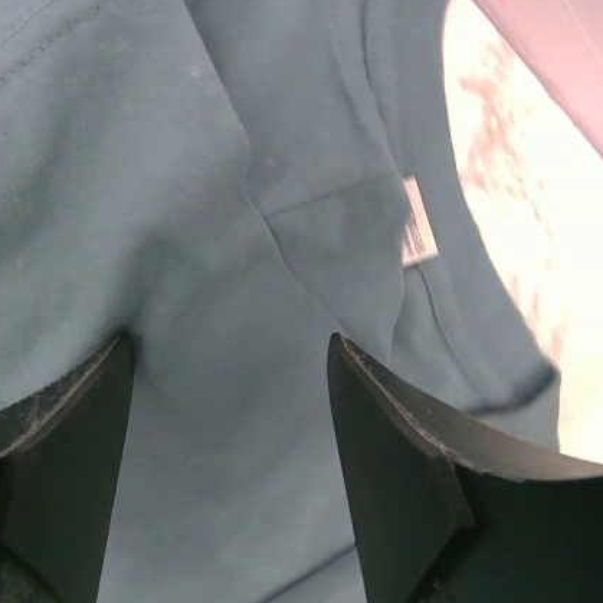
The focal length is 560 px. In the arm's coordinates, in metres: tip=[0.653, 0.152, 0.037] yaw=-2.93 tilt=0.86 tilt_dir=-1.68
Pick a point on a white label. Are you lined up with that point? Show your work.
White label: pixel (420, 248)
Spot straight below the gripper: (218, 345)
Gap right in the picture ≈ 0.068 m
Gap up in the picture ≈ 0.026 m
Picture right, in the arm's axes = (cos(yaw), sin(yaw)) = (cos(-2.93), sin(-2.93)) = (-0.978, -0.210)
Picture up, in the arm's axes = (-sin(yaw), cos(yaw)) = (0.210, -0.978)
Move = gap right × picture right + gap up × picture up = 0.068 × (-0.978, -0.210) + 0.026 × (0.210, -0.978) = (-0.061, -0.040) m
Target = tip + move = (0.653, 0.152) + (-0.061, -0.040) = (0.592, 0.112) m
Length of the move = √((-0.061)² + (-0.040)²) = 0.073 m
Lined up (within 0.02 m)? 0.073 ≥ 0.02, so no
